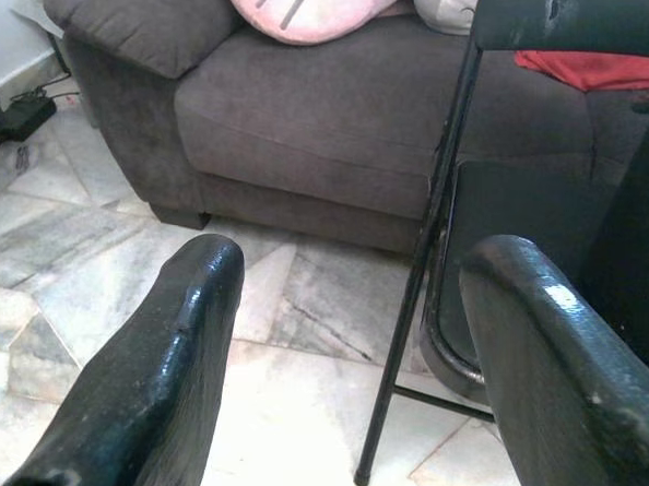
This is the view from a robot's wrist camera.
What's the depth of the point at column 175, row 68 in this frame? The range from the camera to the point at column 175, row 68 is 28 inches.
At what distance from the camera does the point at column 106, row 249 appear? The range from the camera to the point at column 106, row 249 is 40 inches.
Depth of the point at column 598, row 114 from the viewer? Relative to the camera, the point at column 598, row 114 sits at a depth of 28 inches.
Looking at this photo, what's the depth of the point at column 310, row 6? From the lens, the point at column 310, row 6 is about 29 inches away.
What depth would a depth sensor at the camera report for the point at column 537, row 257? Relative to the camera, the point at column 537, row 257 sits at a depth of 3 inches.
